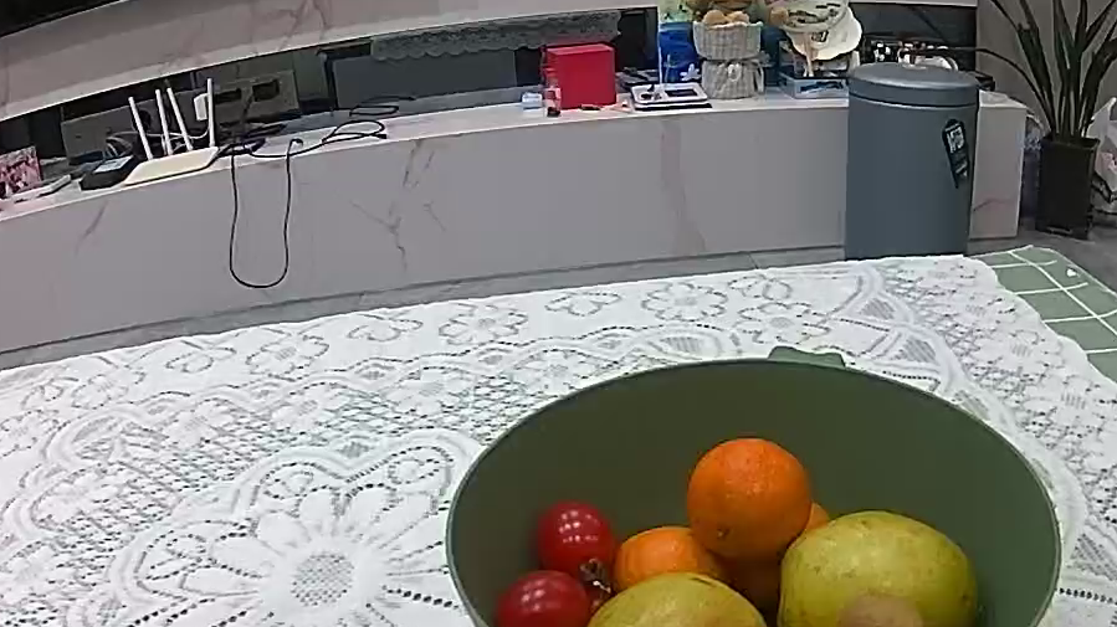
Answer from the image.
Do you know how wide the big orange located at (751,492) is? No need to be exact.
roughly 4 cm
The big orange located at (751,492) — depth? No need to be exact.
Its depth is about 32 cm.
